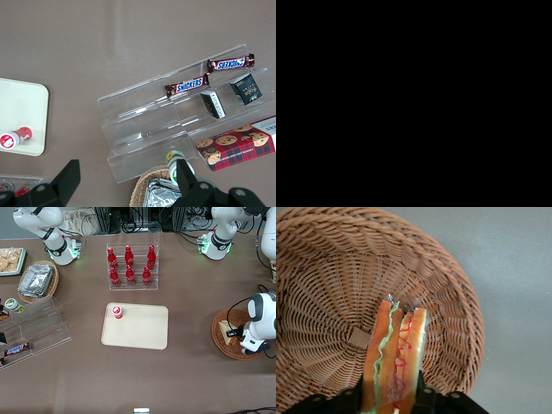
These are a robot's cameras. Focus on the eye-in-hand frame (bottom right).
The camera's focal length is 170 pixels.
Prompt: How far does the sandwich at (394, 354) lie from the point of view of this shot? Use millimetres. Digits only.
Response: 138

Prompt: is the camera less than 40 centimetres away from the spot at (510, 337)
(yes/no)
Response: Yes

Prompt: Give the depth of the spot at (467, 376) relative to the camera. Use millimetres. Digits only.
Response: 192

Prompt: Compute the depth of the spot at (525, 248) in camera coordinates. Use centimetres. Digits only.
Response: 20.1

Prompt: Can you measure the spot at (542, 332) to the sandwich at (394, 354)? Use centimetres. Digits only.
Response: 22.1

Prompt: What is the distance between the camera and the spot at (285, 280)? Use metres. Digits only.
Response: 0.197

